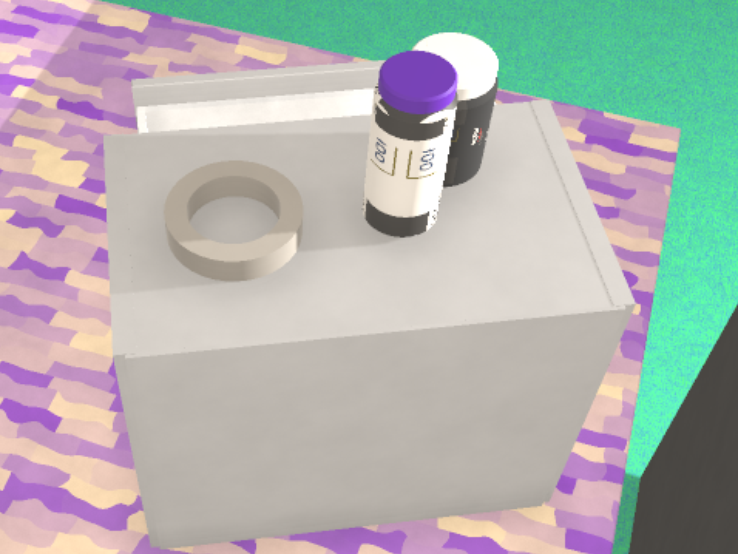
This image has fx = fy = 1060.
### How far away from the viewer does the jar at [409, 142] sit?
In this image, the depth of the jar at [409, 142] is roughly 792 mm.

### Which object has the greater depth, point [204, 150] or point [116, 460]?
As for point [204, 150] and point [116, 460], the farther away is point [116, 460].

### Roughly how far is point [411, 418] from the jar at [409, 142] in the actual scene?
Straight-line distance, point [411, 418] to the jar at [409, 142]: 253 mm.

### Depth reading at point [431, 216]?
The depth of point [431, 216] is 868 mm.

### Check whether the distance from the camera to point [309, 215] is below 2000 mm. Yes or no?
yes

### Give an estimate of the distance between point [615, 483] and point [116, 460].
Measured in 3D, the distance from point [615, 483] to point [116, 460] is 519 mm.

### When you look at this picture and think about how far things are from the camera, which would you say is nearer, point [615, 483] or point [411, 418]?
Of point [615, 483] and point [411, 418], nearest the camera position is point [411, 418].

